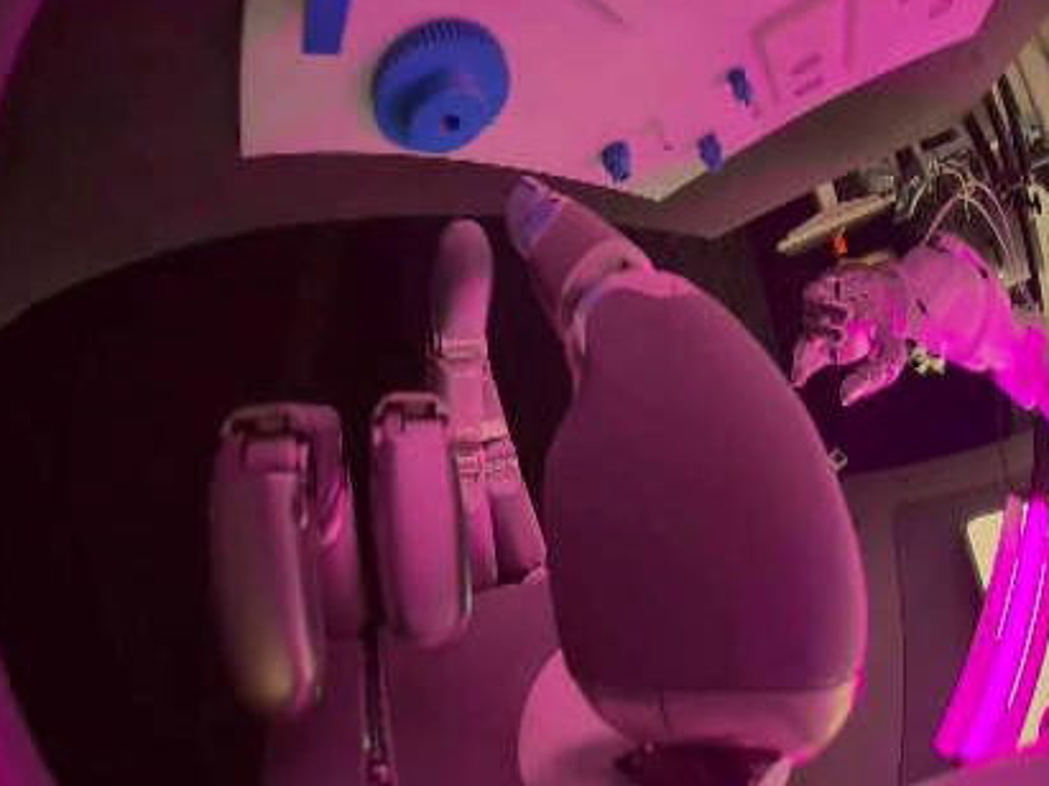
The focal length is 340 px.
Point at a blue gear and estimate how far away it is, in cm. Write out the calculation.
Pixel: (437, 88)
Opposite edges: (438, 21), (438, 151)
Size in the image = 151 - 21 = 130 px
True size ≈ 4.7 cm
Depth = focal length × true size / size in the image = 340 × 4.7 / 130 = 12.3 cm
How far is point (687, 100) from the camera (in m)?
0.201
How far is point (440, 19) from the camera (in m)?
0.100
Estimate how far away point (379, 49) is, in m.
0.101
